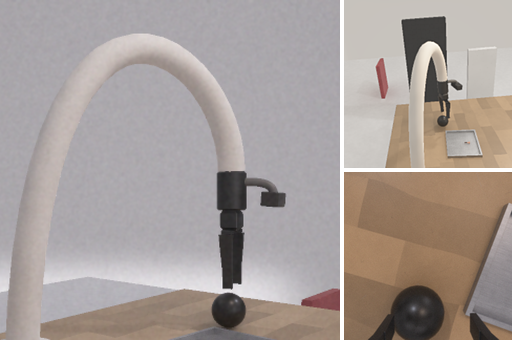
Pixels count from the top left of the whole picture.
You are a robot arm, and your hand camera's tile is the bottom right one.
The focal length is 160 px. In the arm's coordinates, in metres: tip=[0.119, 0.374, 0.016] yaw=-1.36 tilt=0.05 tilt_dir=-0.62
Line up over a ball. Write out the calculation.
Ball: pixel (417, 313)
Spot straight below the gripper: (431, 313)
Error right in the image ≈ -0.012 m
Error up in the image ≈ 0.002 m
Image right, in the arm's axes = (cos(yaw), sin(yaw)) = (cos(-1.36), sin(-1.36)) = (0.209, -0.978)
Image up, in the arm's axes = (-sin(yaw), cos(yaw)) = (0.978, 0.209)
Move = error right * image right + error up * image up = -0.012 * (0.209, -0.978) + 0.002 * (0.978, 0.209) = (-0.001, 0.012) m
Goal = tip + move = (0.119, 0.374) + (-0.001, 0.012) = (0.118, 0.386) m
Distance to move = sqrt((-0.001)^2 + 0.012^2) = 0.012 m
Lined up before moving (within 0.02 m)? 0.012 < 0.02, so yes
